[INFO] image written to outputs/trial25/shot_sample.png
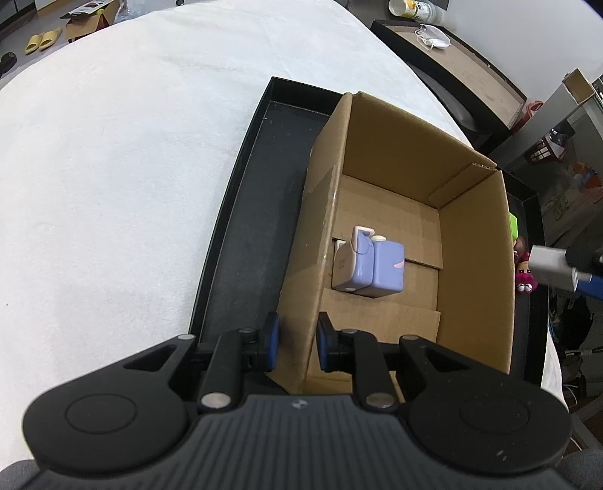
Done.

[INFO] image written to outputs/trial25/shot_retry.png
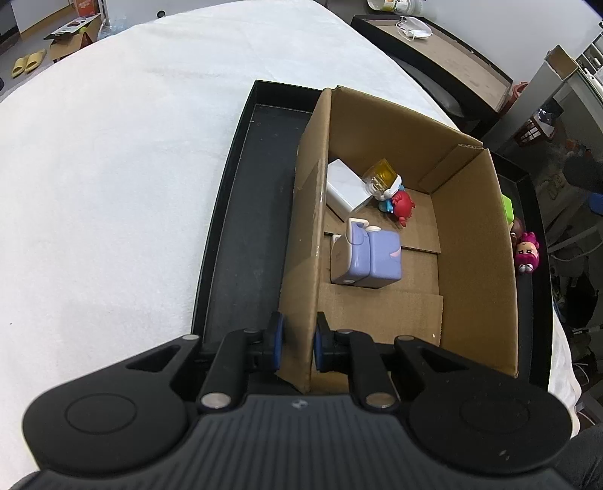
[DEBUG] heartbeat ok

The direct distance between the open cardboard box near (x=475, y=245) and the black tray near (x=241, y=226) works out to one hundred ninety-two millimetres.
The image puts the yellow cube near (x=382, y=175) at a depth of two hundred nineteen millimetres.
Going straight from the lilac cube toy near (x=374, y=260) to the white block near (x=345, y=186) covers sixty-seven millimetres.
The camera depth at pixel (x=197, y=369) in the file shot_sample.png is eighty-seven millimetres.
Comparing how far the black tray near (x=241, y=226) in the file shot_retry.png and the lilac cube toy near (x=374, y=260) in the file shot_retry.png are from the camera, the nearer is the lilac cube toy.
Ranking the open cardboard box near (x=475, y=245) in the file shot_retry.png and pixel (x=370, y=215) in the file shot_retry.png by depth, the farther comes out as pixel (x=370, y=215) in the file shot_retry.png.
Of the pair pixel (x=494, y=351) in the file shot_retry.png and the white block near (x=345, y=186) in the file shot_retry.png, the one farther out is the white block near (x=345, y=186) in the file shot_retry.png.
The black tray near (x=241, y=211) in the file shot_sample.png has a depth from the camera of two hundred twenty-five millimetres.
